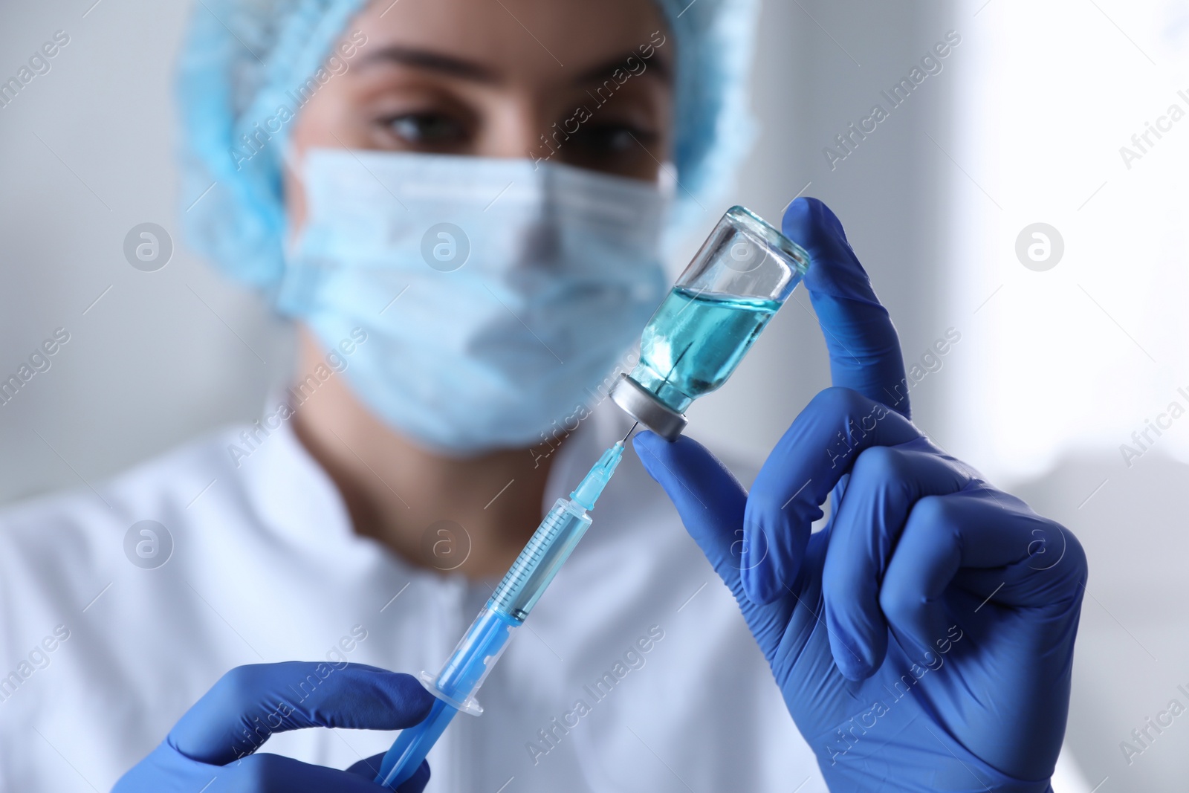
Question: How long is the glass vial? I need it in m.
Answer: 0.057 m

Question: Hey, how wide's the clear syringe barrel near (540,560)? I need it in m.
Answer: 0.010 m

Question: the glass vial, width
I need it in m.
Answer: 0.023 m

Question: how far away is the clear syringe barrel near (540,560) from the camera in this shot
I need it in m.
Answer: 0.274 m

Question: What's the depth to the light blue face mask? I need it in m.
Answer: 0.398 m

Question: Distance of the glass vial from the lens? I need it in m.
Answer: 0.262 m

